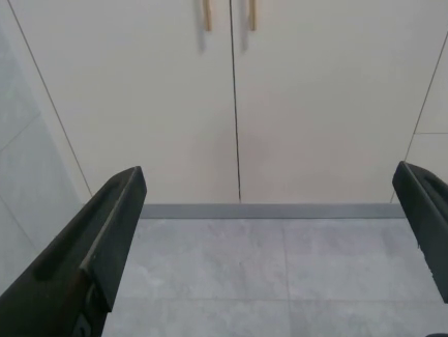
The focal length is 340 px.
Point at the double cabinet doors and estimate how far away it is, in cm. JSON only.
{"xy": [227, 83], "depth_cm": 69.8}
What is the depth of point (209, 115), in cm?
74.8
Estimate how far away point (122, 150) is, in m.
0.808
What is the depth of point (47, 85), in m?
0.694
